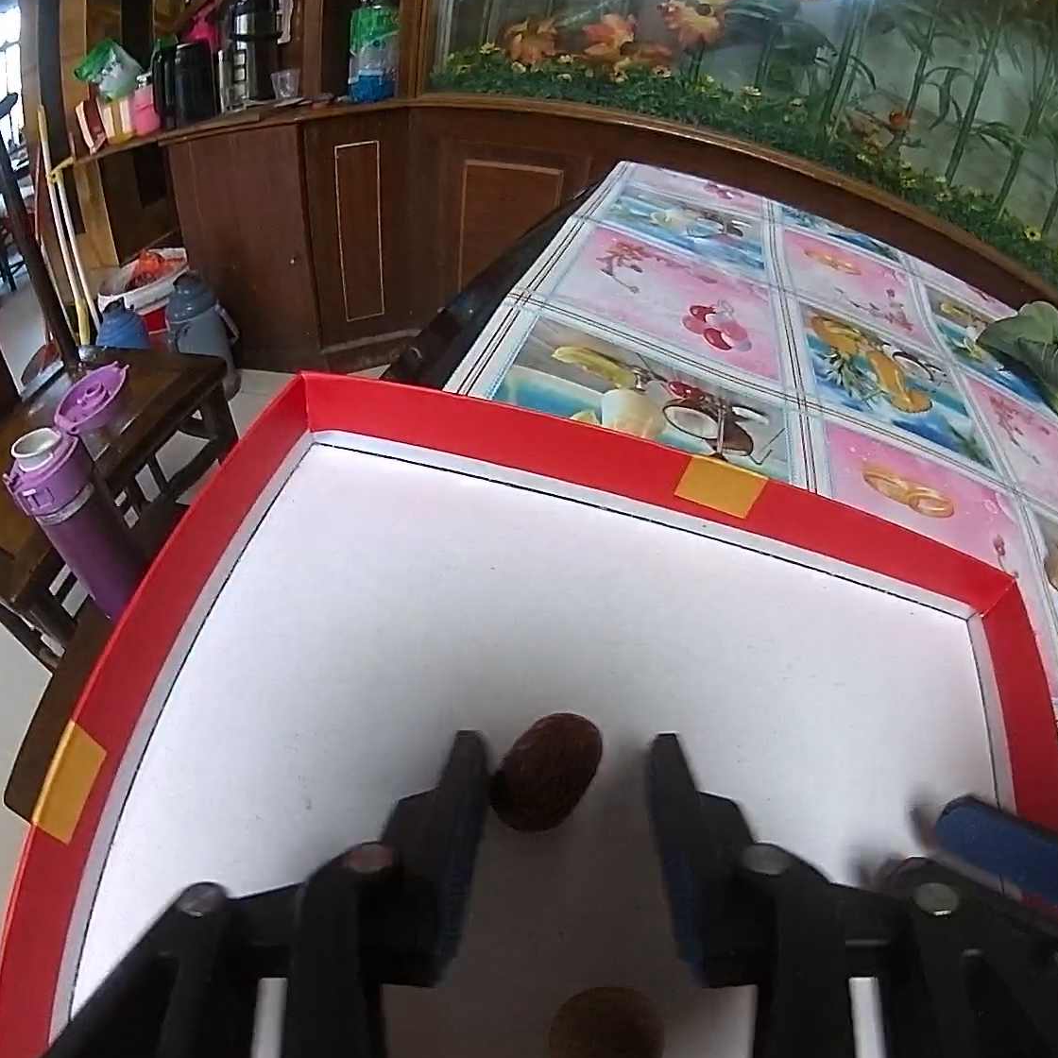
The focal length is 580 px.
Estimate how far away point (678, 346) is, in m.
0.27
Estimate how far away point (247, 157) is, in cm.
85.3
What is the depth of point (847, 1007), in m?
0.05
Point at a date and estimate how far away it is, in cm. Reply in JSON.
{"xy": [547, 783], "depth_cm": 11.3}
